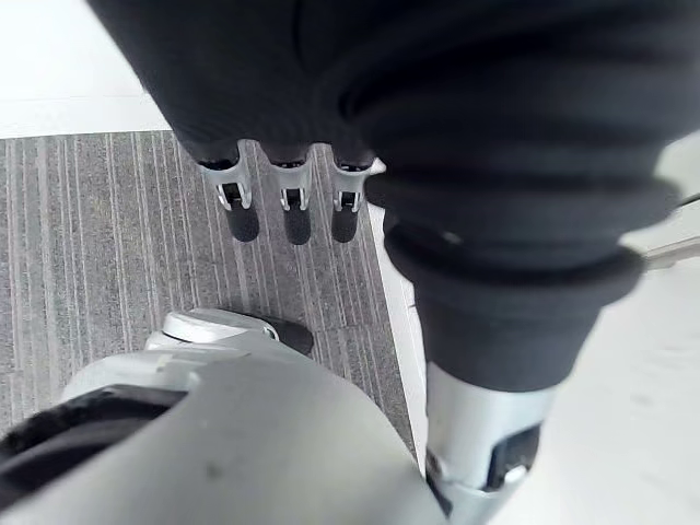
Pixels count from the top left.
In this picture, how far from the camera is point column 360, row 125, in mm? Answer: about 68 millimeters
depth of point column 335, row 287
In mm, please. Answer: about 636 millimeters
Estimate depth: point column 480, row 71. In mm, please. Answer: about 45 millimeters
How far into the scene is point column 522, row 380, counting from the camera, in mm? Answer: about 63 millimeters
